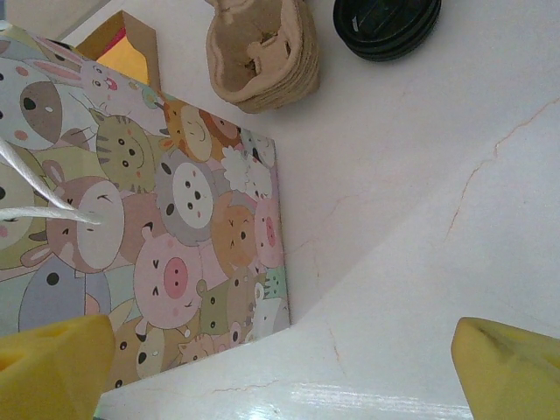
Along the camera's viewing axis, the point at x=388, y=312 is 31 centimeters out.
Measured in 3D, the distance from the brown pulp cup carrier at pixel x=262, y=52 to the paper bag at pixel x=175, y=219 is 23 centimeters.
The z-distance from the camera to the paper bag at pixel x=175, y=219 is 22 centimeters.
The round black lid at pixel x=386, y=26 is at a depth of 31 centimeters.
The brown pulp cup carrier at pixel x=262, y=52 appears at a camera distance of 36 centimeters.
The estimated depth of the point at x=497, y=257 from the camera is 27 centimeters.
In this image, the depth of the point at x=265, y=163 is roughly 36 centimeters.
